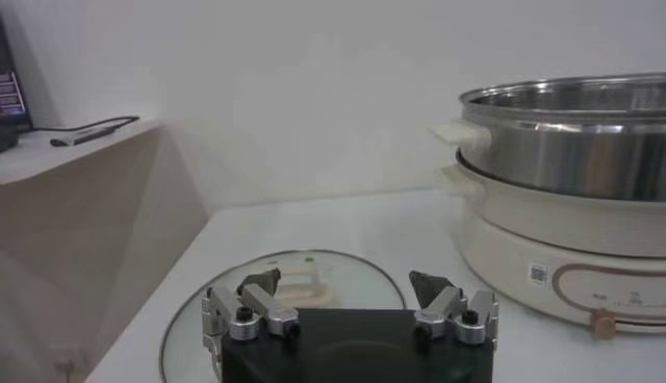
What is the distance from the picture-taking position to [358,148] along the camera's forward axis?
0.701m

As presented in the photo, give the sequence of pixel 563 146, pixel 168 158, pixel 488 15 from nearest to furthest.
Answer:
pixel 563 146
pixel 488 15
pixel 168 158

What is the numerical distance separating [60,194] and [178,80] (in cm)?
38.1

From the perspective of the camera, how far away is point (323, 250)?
53.3cm

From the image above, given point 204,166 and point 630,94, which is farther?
point 204,166

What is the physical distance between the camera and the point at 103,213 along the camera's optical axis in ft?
2.500

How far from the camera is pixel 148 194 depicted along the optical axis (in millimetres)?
744

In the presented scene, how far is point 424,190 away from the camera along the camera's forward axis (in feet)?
2.303

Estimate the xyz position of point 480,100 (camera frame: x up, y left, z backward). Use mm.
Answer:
(129, -203, -476)

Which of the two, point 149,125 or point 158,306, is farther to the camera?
point 149,125

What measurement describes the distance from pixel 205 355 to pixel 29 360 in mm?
906

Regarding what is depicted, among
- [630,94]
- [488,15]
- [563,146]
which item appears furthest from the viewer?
[488,15]

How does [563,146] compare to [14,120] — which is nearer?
[563,146]

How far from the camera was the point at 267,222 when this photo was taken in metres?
0.651

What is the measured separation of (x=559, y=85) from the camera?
0.480 metres

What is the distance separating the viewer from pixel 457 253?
49.5 centimetres

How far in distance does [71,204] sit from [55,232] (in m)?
0.089

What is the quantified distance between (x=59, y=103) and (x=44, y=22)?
0.147m

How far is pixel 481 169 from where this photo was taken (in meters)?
0.385

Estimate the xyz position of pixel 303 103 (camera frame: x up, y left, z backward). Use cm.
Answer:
(17.5, 6.2, -67.3)

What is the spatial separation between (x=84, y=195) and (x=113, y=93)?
243 millimetres

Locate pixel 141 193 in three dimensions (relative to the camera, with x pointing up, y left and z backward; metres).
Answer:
(0.000, 0.424, -0.744)

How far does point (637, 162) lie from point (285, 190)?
57.7cm
